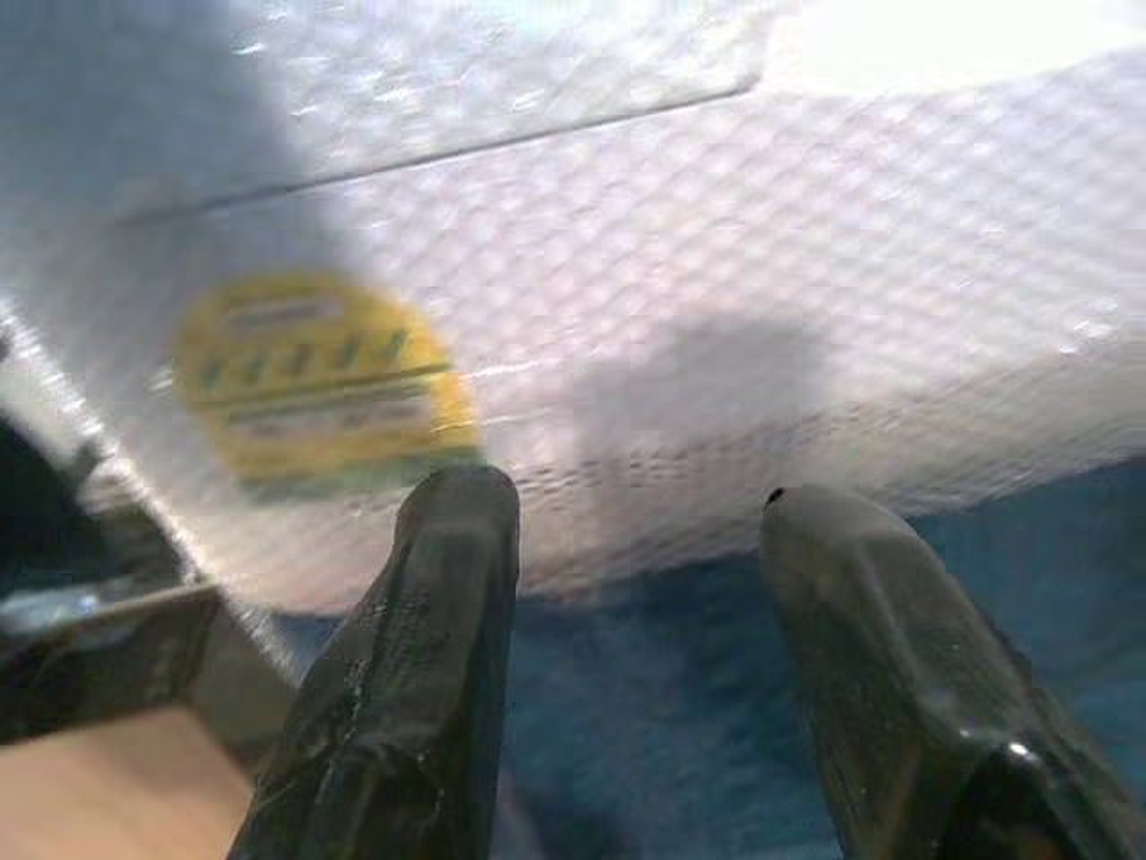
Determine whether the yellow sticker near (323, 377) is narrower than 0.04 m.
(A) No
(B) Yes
A
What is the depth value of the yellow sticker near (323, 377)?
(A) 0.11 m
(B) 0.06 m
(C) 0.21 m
C
